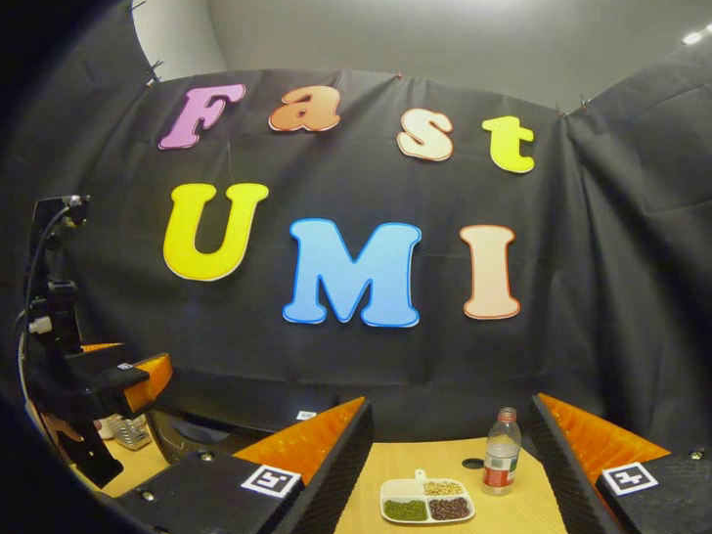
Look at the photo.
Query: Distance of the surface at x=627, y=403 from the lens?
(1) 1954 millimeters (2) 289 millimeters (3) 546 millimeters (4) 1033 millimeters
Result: 3
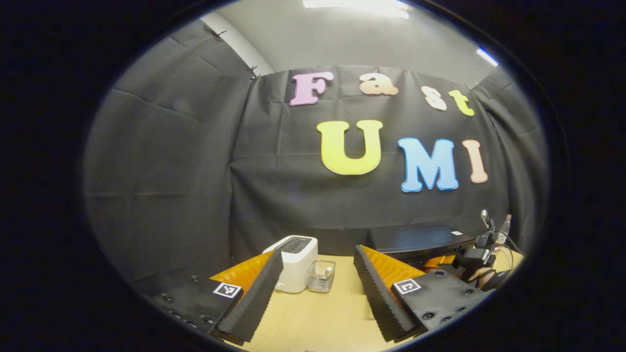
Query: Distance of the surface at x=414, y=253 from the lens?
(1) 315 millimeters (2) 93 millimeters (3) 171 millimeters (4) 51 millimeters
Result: 1
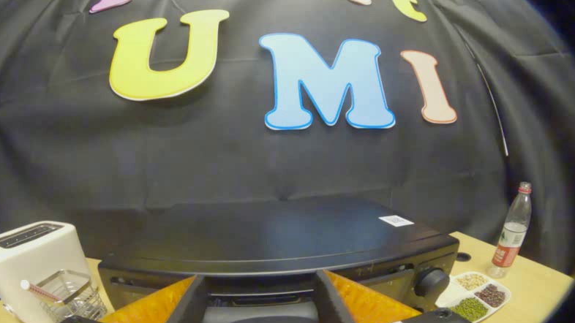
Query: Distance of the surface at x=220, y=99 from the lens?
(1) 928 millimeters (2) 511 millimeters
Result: 2
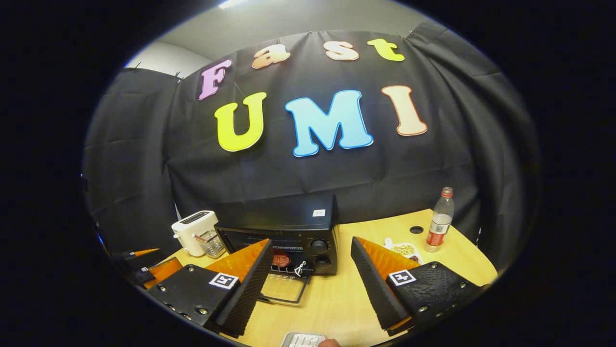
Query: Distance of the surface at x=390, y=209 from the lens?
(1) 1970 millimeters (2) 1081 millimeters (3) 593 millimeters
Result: 3
